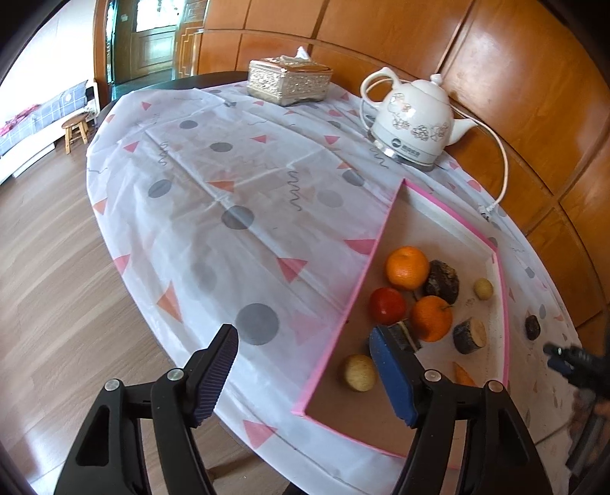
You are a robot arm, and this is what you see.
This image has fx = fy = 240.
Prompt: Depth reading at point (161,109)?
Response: Point (161,109) appears at a camera distance of 316 mm.

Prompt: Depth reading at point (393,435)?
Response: Point (393,435) appears at a camera distance of 129 mm.

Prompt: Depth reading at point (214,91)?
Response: Point (214,91) appears at a camera distance of 413 mm.

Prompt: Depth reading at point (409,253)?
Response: Point (409,253) appears at a camera distance of 187 mm.

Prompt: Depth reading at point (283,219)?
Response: Point (283,219) appears at a camera distance of 221 mm.

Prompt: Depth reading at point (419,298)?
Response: Point (419,298) appears at a camera distance of 204 mm.

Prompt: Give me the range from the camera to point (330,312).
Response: In camera coordinates, point (330,312) has a depth of 177 mm.

